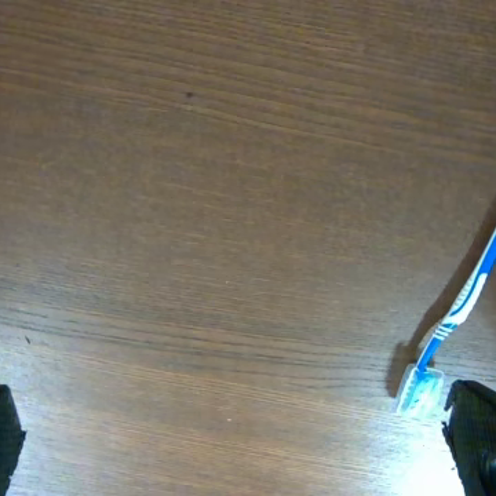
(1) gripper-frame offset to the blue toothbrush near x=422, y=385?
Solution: right: 4.9 inches, down: 5.6 inches, forward: 6.3 inches
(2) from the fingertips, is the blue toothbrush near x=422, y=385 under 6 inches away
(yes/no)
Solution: no
